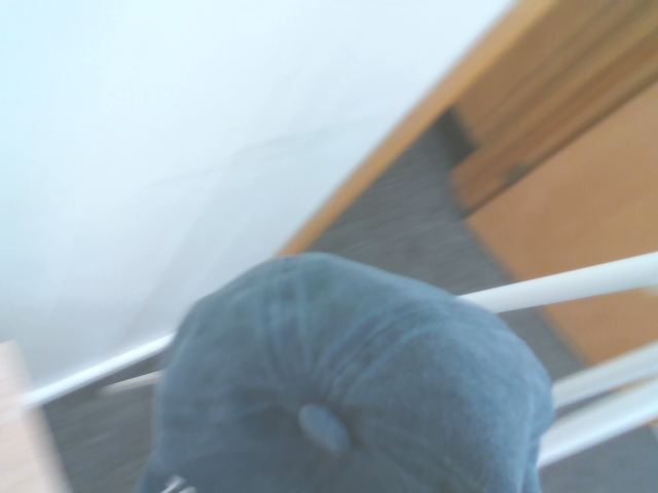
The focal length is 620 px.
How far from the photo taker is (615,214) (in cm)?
167.2

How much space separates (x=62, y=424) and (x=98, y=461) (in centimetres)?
10.6

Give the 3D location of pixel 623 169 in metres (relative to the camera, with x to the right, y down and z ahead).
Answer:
(0.756, -0.184, 1.624)

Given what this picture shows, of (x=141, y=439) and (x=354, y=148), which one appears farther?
(x=141, y=439)

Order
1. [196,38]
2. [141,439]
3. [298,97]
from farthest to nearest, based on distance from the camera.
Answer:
[141,439] → [298,97] → [196,38]

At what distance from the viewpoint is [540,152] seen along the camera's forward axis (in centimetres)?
184.4

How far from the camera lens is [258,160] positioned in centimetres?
65.9

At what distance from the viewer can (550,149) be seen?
1810mm

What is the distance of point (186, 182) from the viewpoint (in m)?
0.614

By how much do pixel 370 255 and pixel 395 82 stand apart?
4.035 feet

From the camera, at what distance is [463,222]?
2100 millimetres

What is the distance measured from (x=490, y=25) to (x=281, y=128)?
252 mm

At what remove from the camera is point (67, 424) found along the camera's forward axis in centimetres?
129.6

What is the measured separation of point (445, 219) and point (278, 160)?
1.461 metres

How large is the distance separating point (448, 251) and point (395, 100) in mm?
1369

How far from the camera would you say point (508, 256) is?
200.4 cm

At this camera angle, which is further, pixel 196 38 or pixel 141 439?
pixel 141 439

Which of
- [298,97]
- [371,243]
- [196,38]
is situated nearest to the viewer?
[196,38]

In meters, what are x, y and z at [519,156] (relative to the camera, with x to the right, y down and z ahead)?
(0.576, -0.257, 1.905)

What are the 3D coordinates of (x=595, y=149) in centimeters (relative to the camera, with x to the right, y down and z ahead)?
(70.5, -24.4, 167.2)

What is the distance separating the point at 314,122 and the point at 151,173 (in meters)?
0.176

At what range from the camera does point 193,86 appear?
46.7 cm
